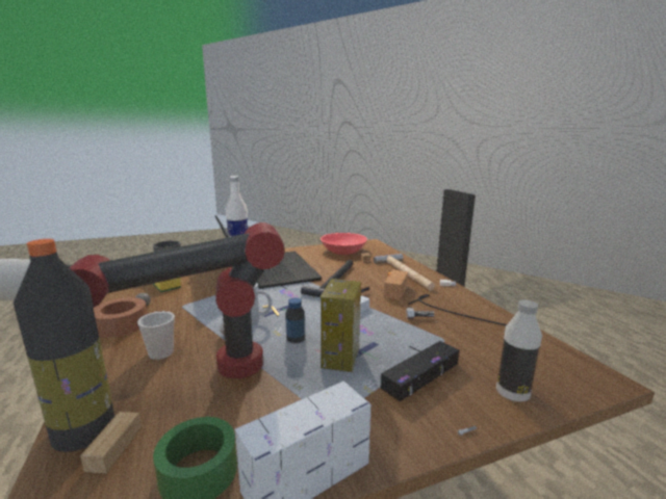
How far is the box @ [340, 324] from where the picture was taken?
Answer: around 719 millimeters
Straight-line distance, the cup @ [158, 334] to the box @ [340, 324]?
Answer: around 371 millimeters
Identify the one closer to the camera: the cup @ [158, 334] or the spot at pixel [313, 279].
Answer: the cup @ [158, 334]
